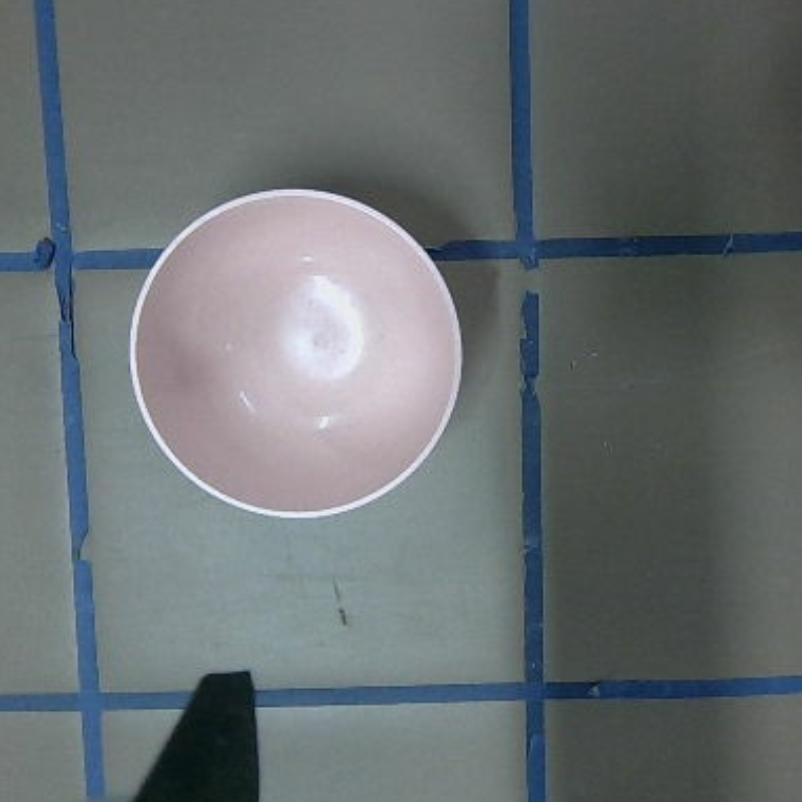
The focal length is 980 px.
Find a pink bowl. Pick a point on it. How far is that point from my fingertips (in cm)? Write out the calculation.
Where the fingertips would meet: pixel (546, 694), depth ~ 16.0 cm
Pink bowl: pixel (293, 346), depth ~ 49.8 cm
Ahead = object depth - fingertip depth = 49.8 - 16.0 = 33.8 cm
Right of the fingertips ~ -10.3 cm
Down from the fingertips ~ -5.7 cm
Total distance = sqrt(ahead**2 + right**2 + down**2) = sqrt(33.8**2 + (-10.3)**2 + (-5.7)**2) = 35.8 cm
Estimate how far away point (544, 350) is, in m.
0.508
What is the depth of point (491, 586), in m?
0.521
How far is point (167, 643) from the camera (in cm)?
52.3
